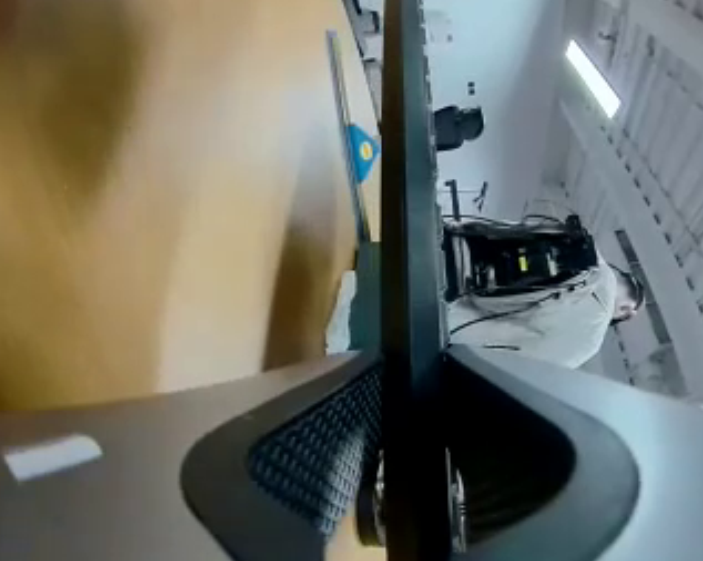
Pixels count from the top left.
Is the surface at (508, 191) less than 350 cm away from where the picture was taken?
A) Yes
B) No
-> B)
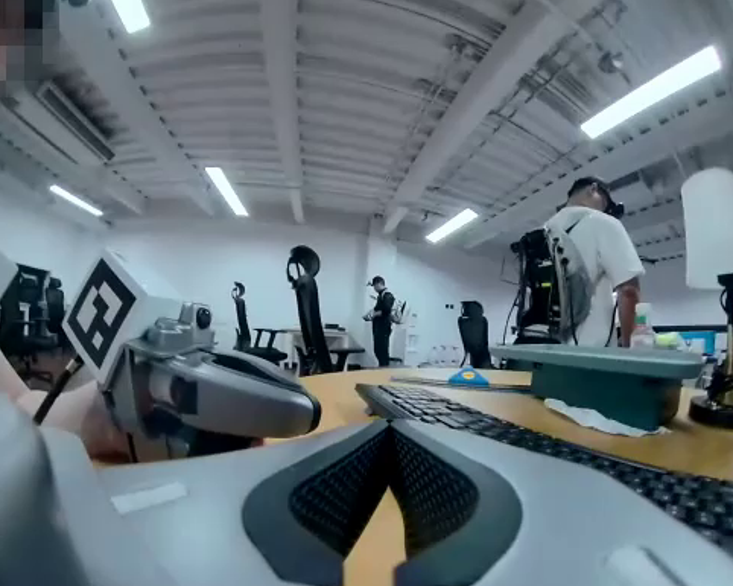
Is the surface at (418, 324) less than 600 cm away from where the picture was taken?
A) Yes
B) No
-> A)
